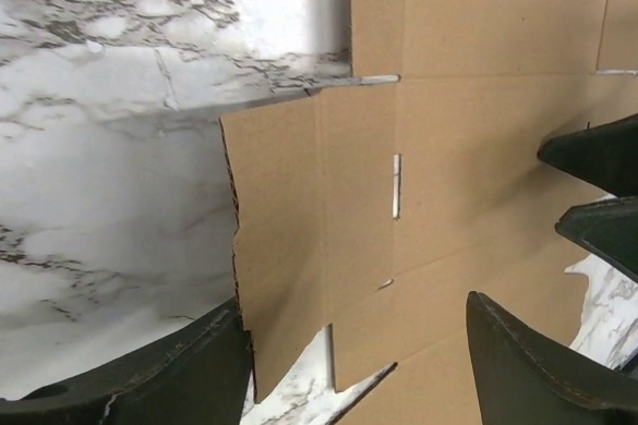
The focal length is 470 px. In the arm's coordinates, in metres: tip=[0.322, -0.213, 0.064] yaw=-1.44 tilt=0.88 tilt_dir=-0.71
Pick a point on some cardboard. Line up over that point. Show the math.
Cardboard: pixel (496, 43)
Going straight down, the gripper lands at: (291, 266)
Error right in the image ~ 0.124 m
Error up in the image ~ 0.084 m
Image right, in the arm's axes = (cos(yaw), sin(yaw)) = (cos(-1.44), sin(-1.44)) = (0.130, -0.991)
Image up, in the arm's axes = (-sin(yaw), cos(yaw)) = (0.991, 0.130)
Move = error right * image right + error up * image up = 0.124 * (0.130, -0.991) + 0.084 * (0.991, 0.130) = (0.099, -0.112) m
Goal = tip + move = (0.322, -0.213) + (0.099, -0.112) = (0.421, -0.325) m
Distance to move = sqrt(0.099**2 + (-0.112)**2) = 0.149 m
Lined up before moving (within 0.02 m)? 0.149 >= 0.02, so no
